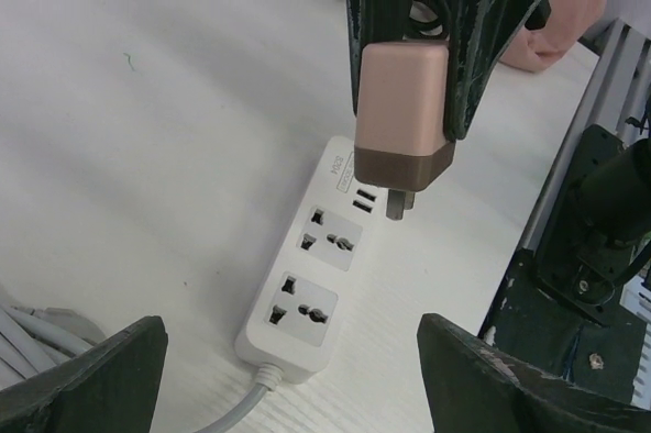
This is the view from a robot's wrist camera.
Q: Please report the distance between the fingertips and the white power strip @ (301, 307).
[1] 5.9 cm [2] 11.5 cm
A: 2
